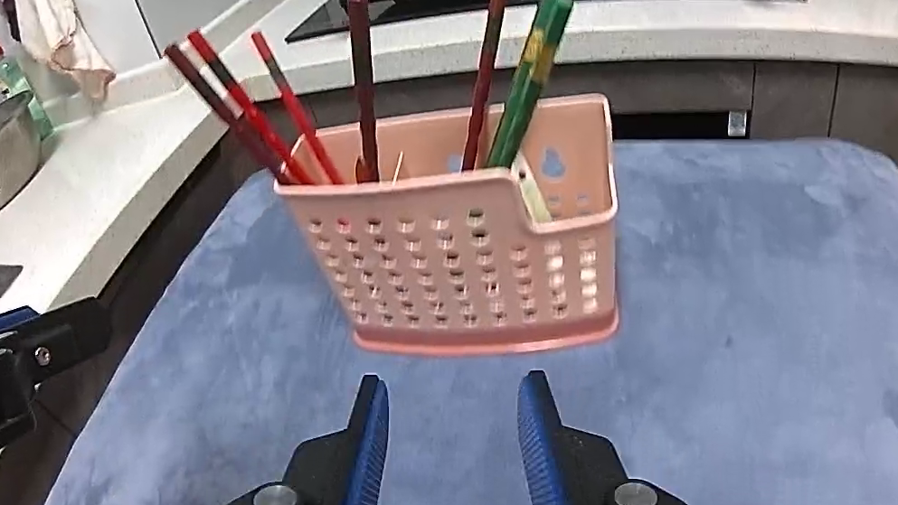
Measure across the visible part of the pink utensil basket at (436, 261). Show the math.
Physical span ~ 17.7 cm
Opposite edges: (311, 250), (615, 216)
Apparent span = sqrt((615 - 311)**2 + (250 - 216)**2) = 306 px
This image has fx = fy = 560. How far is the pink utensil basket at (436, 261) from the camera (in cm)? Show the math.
Depth = focal length * physical span / apparent span = 560 * 17.7 / 306 = 32.4 cm
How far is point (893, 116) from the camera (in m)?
0.565
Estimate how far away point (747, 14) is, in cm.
56.9
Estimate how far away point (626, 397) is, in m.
0.322
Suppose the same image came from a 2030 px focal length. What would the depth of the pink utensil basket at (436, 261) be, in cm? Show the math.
Depth = focal length * physical span / apparent span = 2030 * 17.7 / 306 = 117.4 cm
